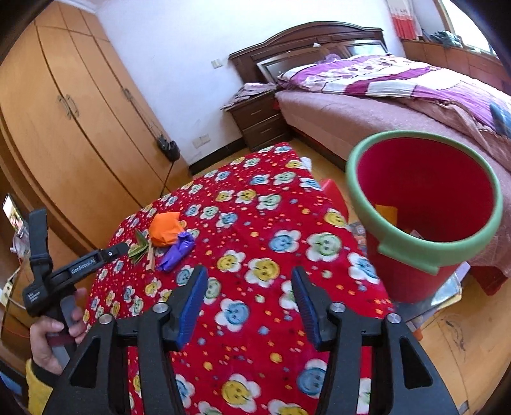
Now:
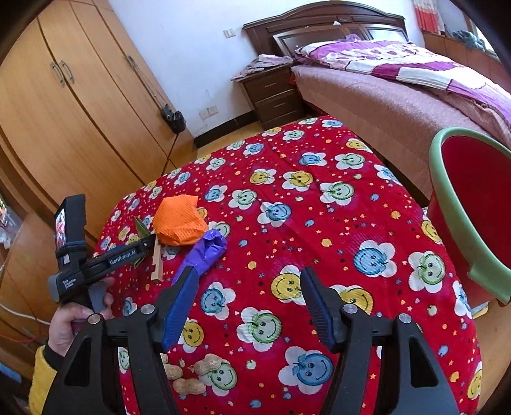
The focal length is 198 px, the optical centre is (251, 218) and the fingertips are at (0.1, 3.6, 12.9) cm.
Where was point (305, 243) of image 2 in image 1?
[242, 236]
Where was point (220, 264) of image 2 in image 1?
[190, 254]
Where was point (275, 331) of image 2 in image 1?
[215, 291]
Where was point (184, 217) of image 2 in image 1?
[169, 226]
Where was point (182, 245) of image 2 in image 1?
[167, 244]
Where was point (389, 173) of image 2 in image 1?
[312, 183]
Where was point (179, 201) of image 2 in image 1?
[166, 216]
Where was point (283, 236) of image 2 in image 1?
[229, 233]
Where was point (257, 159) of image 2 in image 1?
[223, 183]
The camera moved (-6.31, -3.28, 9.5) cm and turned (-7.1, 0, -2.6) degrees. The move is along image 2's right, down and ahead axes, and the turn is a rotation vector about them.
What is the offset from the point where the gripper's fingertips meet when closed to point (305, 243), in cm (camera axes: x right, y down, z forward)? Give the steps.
In image 1: (242, 236)
Lens distortion: small
Corrected for the turn = (242, 236) rotated by (7.1, 0, 2.6) degrees = (242, 211)
Parallax in x = 242 - 305 = -63 px
Pixels from centre = 242 - 251 = -9 px
Depth = (focal length · move right - pixels from centre · move ahead) / parallax = (198 · (-6.31) - (-9) · 9.5) / (-63) = (-1249.38 - (-85.5)) / (-63) = -1163.88 / (-63) = 18.5 cm
Right of the camera ≈ 5.2 cm
Down from the camera ≈ 2.4 cm
Offset = (right, down, depth) - fingertips = (5.2, 2.4, 18.5) - (0.1, 3.6, 12.9) = (5.1, -1.2, 5.6) cm
Would the fingertips close on that exact spot? no
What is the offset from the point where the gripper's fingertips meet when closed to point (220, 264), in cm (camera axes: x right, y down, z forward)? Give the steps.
In image 1: (190, 254)
Lens distortion: small
Corrected for the turn = (190, 254) rotated by (7.1, 0, 2.6) degrees = (190, 226)
Parallax in y = 226 - 264 = -38 px
Pixels from centre = 226 - 218 = 8 px
Depth = (focal length · move down - pixels from centre · move ahead) / parallax = (198 · (-3.28) - 8 · 9.5) / (-38) = (-649.44 - 76) / (-38) = -725.44 / (-38) = 19.1 cm
Right of the camera ≈ -3.1 cm
Down from the camera ≈ 4.6 cm
Offset = (right, down, depth) - fingertips = (-3.1, 4.6, 19.1) - (0.1, 3.6, 12.9) = (-3.2, 1.0, 6.2) cm
Would the fingertips close on that exact spot? no
